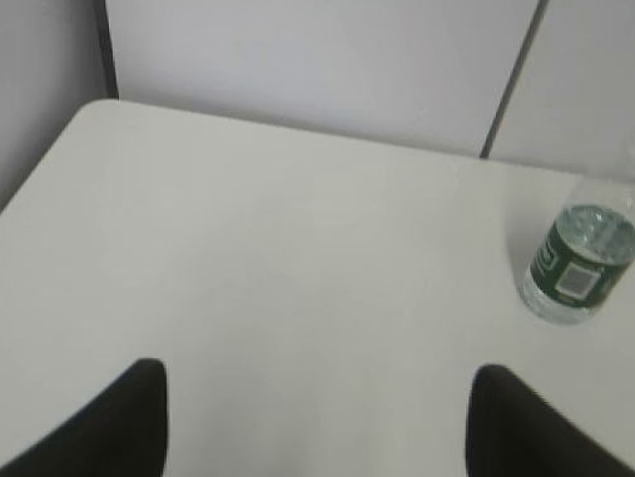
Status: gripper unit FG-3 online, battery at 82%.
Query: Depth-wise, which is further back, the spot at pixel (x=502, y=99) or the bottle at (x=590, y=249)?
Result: The spot at pixel (x=502, y=99).
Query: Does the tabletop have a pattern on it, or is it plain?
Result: The tabletop looks plain and pale, with no visible pattern.
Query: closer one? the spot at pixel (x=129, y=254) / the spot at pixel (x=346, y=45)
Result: The spot at pixel (x=129, y=254).
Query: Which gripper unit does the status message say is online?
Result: FG-3
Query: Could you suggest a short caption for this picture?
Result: A robot gripper's view of a nearly bare white table beside a pale panelled wall.
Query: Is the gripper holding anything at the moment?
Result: No, there is nothing between the gripper's two dark fingers.
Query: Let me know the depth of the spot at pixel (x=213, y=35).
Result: 0.585 m.
